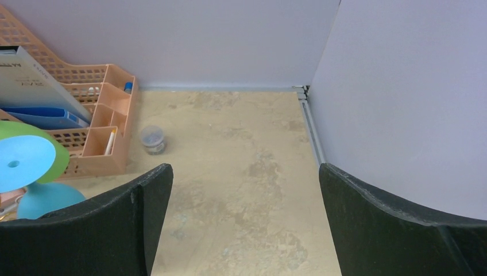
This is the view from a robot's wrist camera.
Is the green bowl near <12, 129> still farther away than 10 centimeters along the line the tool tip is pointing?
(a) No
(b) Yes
(b)
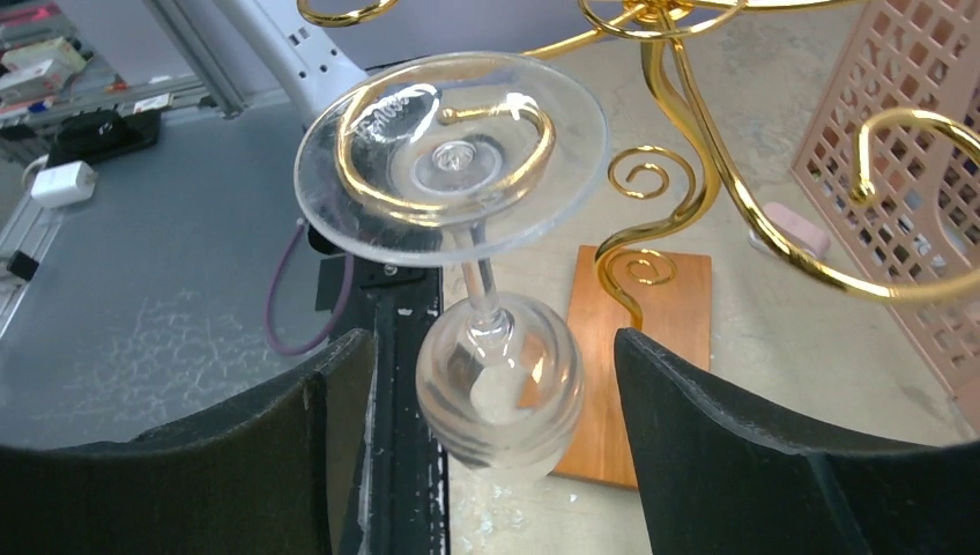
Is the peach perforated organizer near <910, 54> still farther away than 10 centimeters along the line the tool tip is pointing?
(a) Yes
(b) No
(a)
